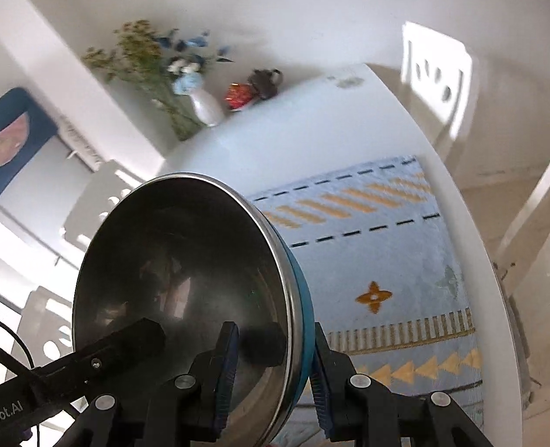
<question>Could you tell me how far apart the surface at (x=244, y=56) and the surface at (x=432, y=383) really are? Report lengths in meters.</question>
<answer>About 0.994 meters apart.</answer>
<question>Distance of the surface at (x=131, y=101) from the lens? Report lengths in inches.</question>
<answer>Close to 32.0 inches.</answer>
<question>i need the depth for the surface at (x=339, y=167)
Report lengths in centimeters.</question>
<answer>Depth: 48.2 centimeters.</answer>
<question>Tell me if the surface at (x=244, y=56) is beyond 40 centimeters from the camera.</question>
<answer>Yes.</answer>
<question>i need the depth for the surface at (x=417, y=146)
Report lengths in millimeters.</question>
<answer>436 millimeters.</answer>
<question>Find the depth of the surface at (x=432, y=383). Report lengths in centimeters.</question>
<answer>It's roughly 20.6 centimeters from the lens.</answer>
